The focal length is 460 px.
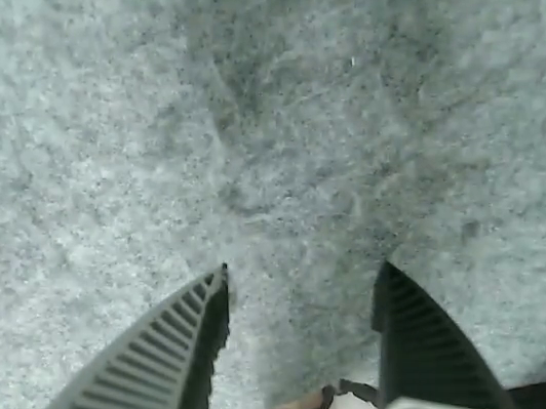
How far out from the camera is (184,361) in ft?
0.30

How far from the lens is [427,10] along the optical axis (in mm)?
138

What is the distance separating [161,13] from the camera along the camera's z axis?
0.435 feet

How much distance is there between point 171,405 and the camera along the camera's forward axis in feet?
0.26

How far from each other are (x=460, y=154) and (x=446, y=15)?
0.163 feet

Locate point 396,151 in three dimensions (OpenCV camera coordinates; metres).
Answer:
(0.044, -0.019, 0.164)

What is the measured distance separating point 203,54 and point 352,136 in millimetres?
57

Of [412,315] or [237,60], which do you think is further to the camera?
[237,60]

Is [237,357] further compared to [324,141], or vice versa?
[237,357]

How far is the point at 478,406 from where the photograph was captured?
7.9 centimetres

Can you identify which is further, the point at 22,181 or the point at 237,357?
the point at 237,357

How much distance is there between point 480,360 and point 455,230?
105 mm

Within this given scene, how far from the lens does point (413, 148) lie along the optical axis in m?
0.16

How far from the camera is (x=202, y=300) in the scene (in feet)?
0.37

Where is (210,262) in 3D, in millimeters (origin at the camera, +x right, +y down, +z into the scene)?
(-25, 23, 185)

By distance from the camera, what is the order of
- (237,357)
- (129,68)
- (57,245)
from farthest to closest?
1. (237,357)
2. (57,245)
3. (129,68)

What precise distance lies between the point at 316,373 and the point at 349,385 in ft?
0.10

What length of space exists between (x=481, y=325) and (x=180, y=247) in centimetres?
14.9

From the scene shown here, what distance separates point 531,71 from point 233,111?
0.10m

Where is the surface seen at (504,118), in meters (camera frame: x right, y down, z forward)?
(0.080, -0.030, 0.161)

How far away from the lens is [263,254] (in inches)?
7.28

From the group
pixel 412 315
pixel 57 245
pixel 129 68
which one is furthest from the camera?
pixel 57 245

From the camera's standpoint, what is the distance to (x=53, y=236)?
0.17m
